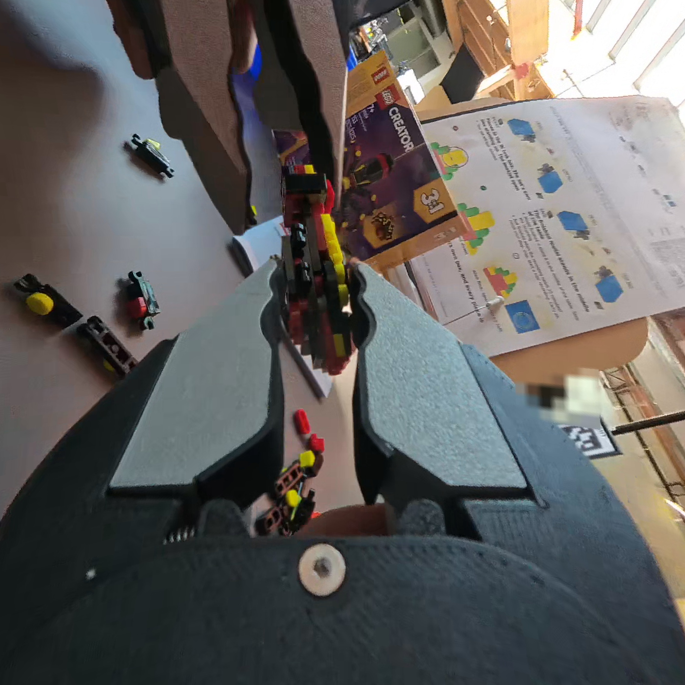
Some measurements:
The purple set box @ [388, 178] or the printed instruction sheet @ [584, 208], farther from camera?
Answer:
The printed instruction sheet is more distant.
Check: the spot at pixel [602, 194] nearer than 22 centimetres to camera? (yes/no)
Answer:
No
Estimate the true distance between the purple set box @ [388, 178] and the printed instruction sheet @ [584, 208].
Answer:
Roughly 24.0 centimetres in a straight line.
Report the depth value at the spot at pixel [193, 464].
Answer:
Close to 6.8 centimetres.
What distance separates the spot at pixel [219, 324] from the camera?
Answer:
About 9.8 centimetres from the camera.
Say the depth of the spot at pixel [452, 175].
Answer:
43.3 centimetres from the camera.
